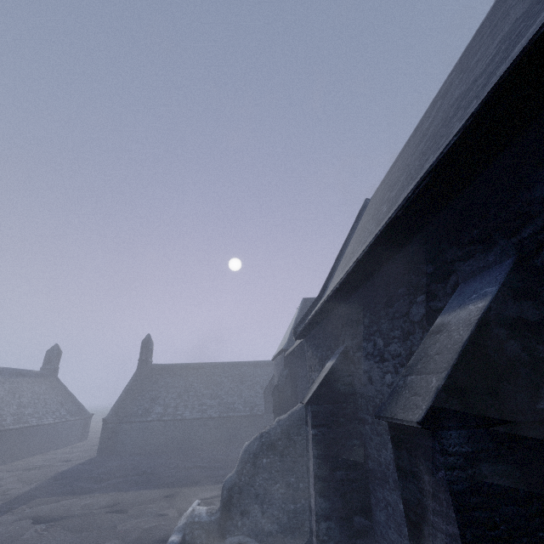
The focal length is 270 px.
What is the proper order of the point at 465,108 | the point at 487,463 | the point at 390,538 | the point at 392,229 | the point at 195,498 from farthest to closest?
the point at 195,498 > the point at 390,538 > the point at 465,108 > the point at 392,229 > the point at 487,463

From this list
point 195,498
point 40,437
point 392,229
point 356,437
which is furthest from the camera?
point 40,437

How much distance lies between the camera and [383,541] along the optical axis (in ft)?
14.9

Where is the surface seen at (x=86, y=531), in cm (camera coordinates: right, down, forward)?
(-779, 1089, 1141)

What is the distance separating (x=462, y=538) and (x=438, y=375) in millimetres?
853

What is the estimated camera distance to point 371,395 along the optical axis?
16.2 feet

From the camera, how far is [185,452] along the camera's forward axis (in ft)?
81.5

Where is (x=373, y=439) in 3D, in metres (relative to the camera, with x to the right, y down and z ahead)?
(1.82, 3.01, 4.87)

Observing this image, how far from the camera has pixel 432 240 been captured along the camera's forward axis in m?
3.30

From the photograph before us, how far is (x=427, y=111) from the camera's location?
8.35m

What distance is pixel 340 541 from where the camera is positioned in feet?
15.8

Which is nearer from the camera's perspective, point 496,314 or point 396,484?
point 496,314

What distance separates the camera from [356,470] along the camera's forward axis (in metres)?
5.23

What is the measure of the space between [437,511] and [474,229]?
7.72ft

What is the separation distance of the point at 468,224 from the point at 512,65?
4.52 feet

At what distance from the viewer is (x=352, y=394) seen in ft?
18.8

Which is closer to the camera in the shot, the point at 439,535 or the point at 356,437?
the point at 439,535

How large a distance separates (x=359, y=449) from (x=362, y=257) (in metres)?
3.92

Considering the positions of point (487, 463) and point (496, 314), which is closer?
point (487, 463)

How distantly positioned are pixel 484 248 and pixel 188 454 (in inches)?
1152

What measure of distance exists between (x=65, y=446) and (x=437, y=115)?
47.0 metres

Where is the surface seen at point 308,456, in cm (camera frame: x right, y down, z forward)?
(76, 377, 557)

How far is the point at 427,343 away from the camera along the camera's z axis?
2.45m
